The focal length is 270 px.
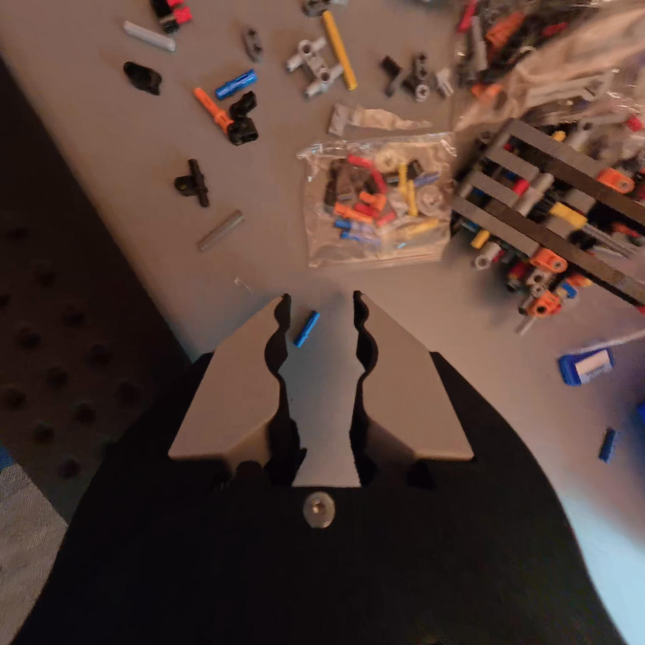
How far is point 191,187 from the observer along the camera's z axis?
144mm

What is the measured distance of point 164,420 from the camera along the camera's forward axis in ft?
0.228

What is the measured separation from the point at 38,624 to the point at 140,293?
0.414 ft

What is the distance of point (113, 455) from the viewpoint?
0.062m

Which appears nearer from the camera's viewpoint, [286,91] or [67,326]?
[67,326]

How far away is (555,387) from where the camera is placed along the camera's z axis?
19.0 cm

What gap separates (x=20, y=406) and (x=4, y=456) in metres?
0.247

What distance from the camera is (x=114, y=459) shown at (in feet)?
0.199

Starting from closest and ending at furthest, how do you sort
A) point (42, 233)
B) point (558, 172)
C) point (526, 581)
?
point (526, 581) < point (42, 233) < point (558, 172)

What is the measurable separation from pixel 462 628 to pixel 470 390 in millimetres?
53

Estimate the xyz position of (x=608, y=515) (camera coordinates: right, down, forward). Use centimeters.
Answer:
(21.7, 14.6, 20.6)

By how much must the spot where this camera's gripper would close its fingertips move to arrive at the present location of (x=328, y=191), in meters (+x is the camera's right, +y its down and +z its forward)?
(0.003, -0.061, 0.005)

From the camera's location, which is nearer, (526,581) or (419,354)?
(526,581)

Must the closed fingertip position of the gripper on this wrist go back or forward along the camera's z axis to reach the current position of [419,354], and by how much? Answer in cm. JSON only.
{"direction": "back", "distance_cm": 6.0}

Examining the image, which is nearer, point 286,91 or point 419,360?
point 419,360

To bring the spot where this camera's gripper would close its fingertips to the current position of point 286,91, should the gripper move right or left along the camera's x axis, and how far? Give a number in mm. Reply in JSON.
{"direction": "left", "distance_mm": 21}

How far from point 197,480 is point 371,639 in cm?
4.0

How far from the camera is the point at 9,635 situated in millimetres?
848

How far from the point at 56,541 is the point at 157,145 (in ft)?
4.180

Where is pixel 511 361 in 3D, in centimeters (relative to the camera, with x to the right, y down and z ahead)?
(12.9, 2.7, 18.5)

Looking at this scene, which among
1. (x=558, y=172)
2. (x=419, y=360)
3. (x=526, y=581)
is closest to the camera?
(x=526, y=581)

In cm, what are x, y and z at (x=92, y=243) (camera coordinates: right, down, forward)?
(-10.7, -3.7, 12.6)

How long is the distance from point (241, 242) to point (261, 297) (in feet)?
0.110

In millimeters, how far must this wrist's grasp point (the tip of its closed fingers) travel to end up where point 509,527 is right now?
120

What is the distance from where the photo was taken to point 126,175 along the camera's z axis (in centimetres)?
14.5

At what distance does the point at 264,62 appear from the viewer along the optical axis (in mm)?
148

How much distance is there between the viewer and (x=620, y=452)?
202 millimetres
